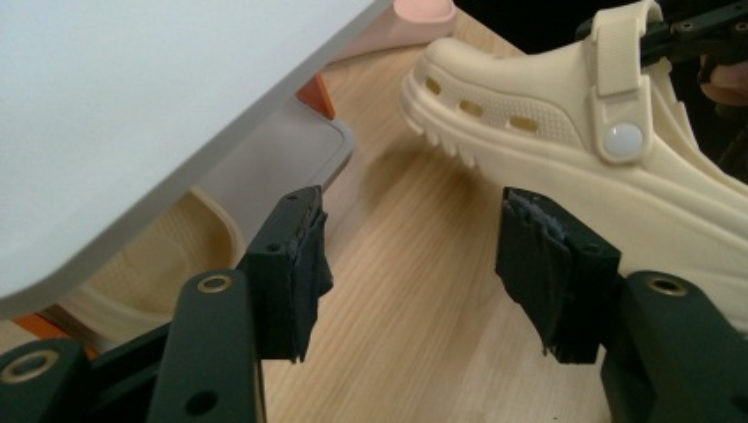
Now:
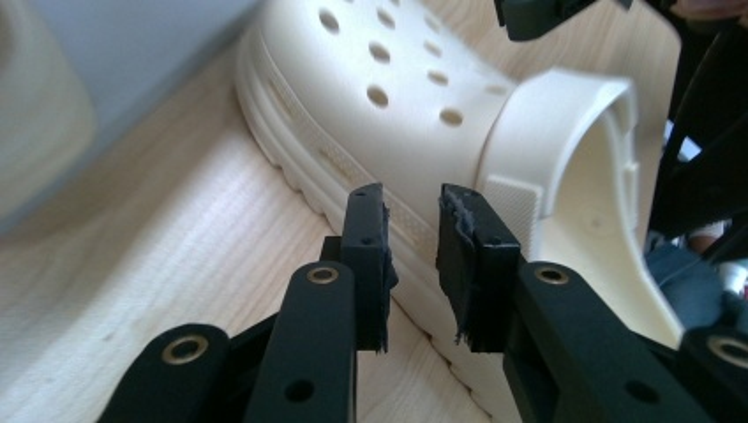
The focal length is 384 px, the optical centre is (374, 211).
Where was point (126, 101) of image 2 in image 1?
hidden
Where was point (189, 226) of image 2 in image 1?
hidden
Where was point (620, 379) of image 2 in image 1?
on the gripper
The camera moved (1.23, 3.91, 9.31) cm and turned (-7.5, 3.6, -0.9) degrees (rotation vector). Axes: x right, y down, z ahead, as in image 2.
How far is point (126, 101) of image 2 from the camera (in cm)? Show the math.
In image 1: hidden, so can't triangulate
Depth by eye: about 16.3 cm
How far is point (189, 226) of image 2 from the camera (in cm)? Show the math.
In image 1: hidden, so can't triangulate
Depth by eye: about 16.3 cm
